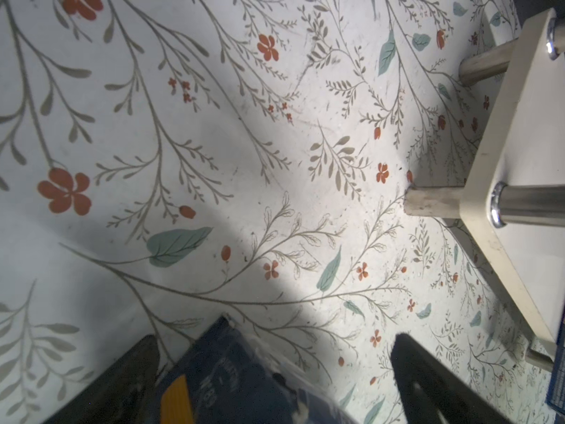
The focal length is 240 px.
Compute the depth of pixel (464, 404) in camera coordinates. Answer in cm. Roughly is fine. 6 cm
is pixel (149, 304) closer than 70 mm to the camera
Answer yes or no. no
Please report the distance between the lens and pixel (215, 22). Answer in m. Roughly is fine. 0.13 m
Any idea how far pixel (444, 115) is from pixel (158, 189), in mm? 277 mm
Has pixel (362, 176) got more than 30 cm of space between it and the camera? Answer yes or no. no
